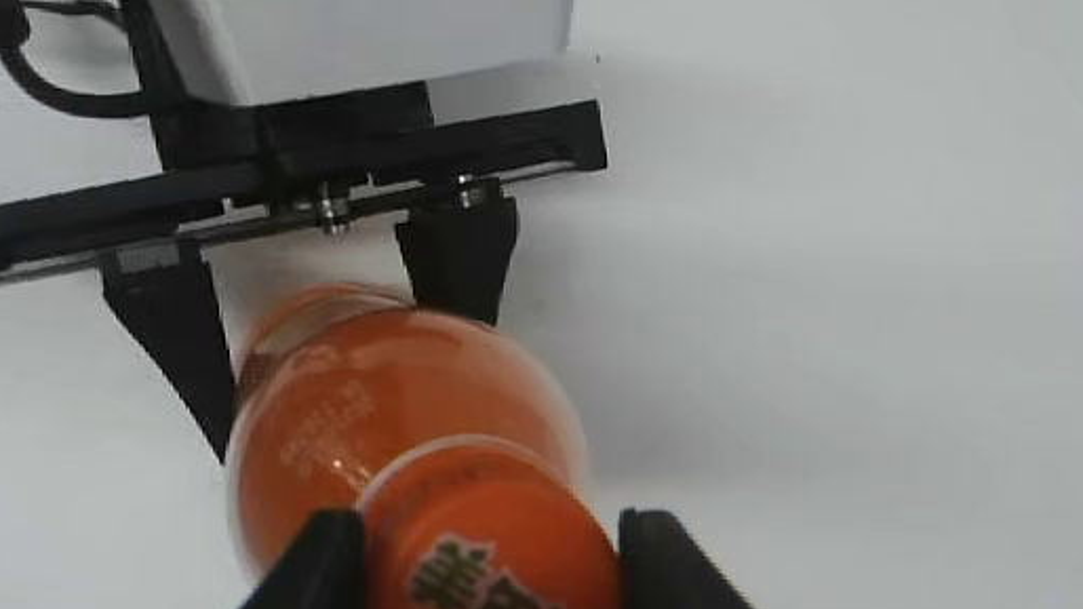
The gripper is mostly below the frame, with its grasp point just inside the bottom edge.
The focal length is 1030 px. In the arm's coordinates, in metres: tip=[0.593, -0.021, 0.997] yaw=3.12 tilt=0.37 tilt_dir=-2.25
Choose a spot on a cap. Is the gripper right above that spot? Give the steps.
Cap: pixel (489, 607)
Going straight down, the gripper lands at: (494, 595)
Offset right in the image ~ -0.004 m
Offset up in the image ~ 0.004 m
Image right, in the arm's axes = (cos(yaw), sin(yaw)) = (cos(3.12), sin(3.12)) = (-1.000, 0.022)
Image up, in the arm's axes = (-sin(yaw), cos(yaw)) = (-0.022, -1.000)
Move = offset right * image right + offset up * image up = -0.004 * (-1.000, 0.022) + 0.004 * (-0.022, -1.000) = (0.004, -0.004) m
Goal = tip + move = (0.593, -0.021) + (0.004, -0.004) = (0.597, -0.025) m
Distance to move = sqrt(0.004**2 + (-0.004)**2) = 0.006 m
Lined up (within 0.02 m)? 0.006 < 0.02, so yes
